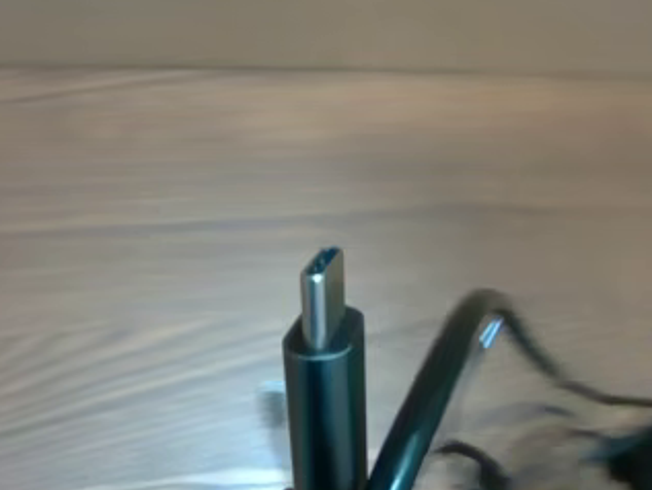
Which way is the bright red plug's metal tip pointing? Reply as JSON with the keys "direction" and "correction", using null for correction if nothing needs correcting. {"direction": "up", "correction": "The plug is black, not bright red."}
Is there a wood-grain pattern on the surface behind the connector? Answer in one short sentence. Yes, the surface has a wood-grain pattern.
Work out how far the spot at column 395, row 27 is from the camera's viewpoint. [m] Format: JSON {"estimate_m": 0.650}
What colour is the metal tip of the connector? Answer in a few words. Silver grey.
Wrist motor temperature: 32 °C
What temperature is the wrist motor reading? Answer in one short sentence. The wrist motor is reading 32 °C.
